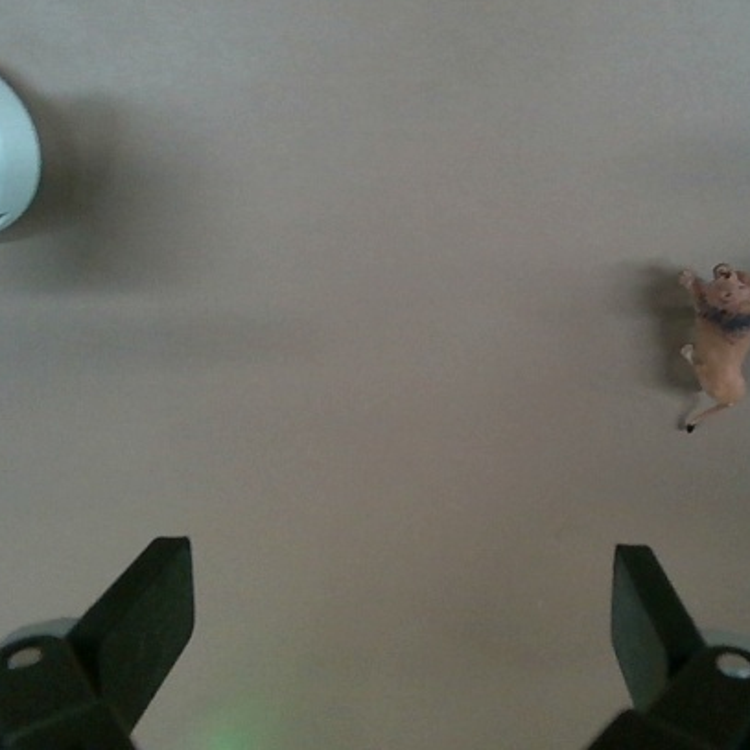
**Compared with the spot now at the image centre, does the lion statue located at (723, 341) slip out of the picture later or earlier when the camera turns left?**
Earlier

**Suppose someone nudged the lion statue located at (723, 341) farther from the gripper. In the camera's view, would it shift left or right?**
Right

